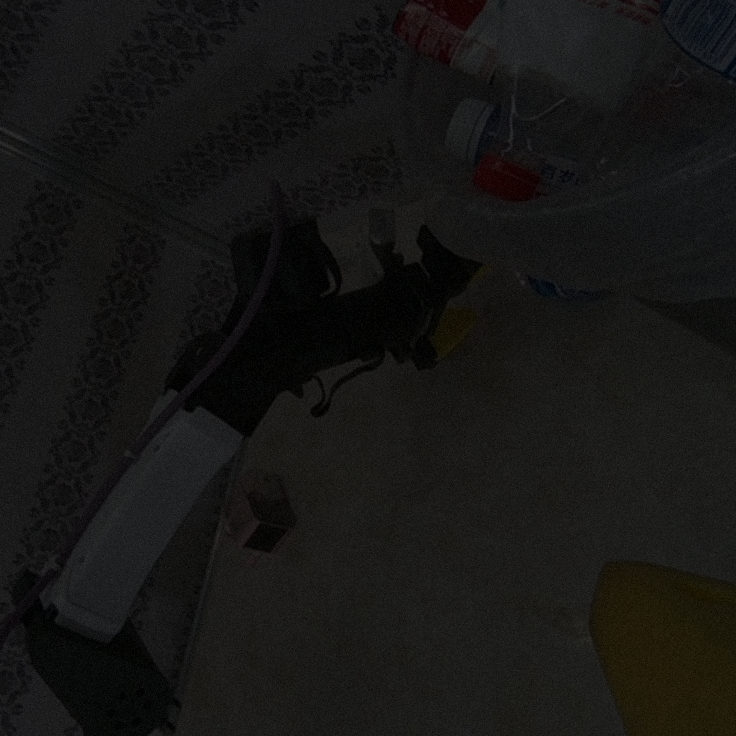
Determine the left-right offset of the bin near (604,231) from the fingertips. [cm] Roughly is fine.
Right by 12 cm
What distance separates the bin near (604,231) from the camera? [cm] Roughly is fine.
Around 24 cm
